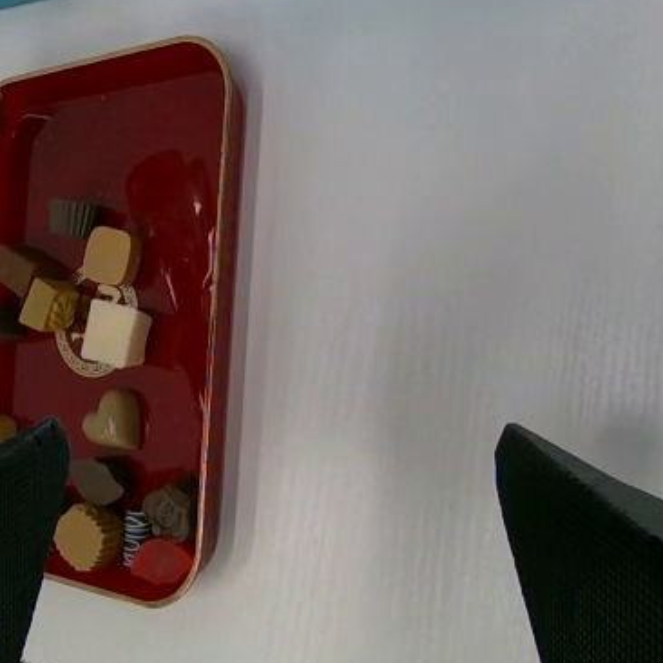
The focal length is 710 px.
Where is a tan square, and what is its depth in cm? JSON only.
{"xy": [115, 250], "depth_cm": 32.0}
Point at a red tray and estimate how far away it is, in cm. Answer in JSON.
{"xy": [134, 129], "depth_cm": 33.3}
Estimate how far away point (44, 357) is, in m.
0.357
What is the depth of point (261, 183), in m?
0.296
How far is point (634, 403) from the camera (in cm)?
22.0
